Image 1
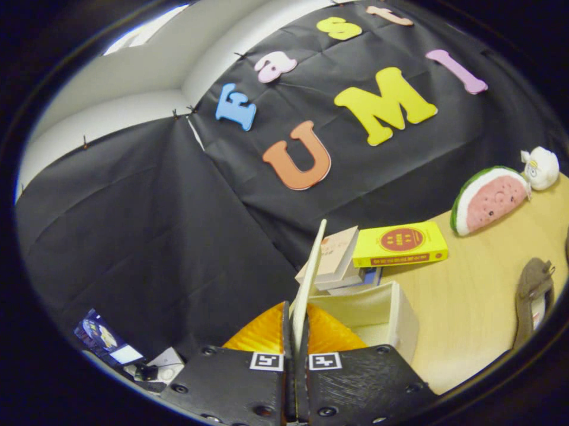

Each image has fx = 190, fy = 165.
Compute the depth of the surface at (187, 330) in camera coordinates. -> 67.4 cm
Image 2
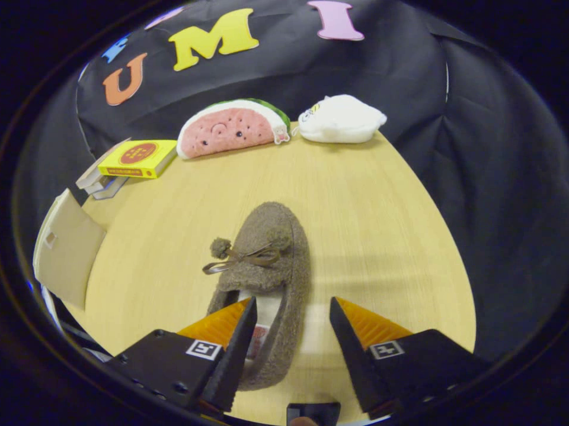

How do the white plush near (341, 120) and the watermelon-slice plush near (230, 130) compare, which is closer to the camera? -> The white plush
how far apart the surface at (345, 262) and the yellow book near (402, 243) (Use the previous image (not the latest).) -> 17.9 cm
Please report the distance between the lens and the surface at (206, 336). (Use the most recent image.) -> 7.8 cm
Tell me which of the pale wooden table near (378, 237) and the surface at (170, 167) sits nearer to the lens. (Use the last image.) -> The pale wooden table near (378, 237)
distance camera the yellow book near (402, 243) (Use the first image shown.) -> 45.8 cm
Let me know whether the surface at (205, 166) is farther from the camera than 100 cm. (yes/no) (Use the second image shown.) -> No
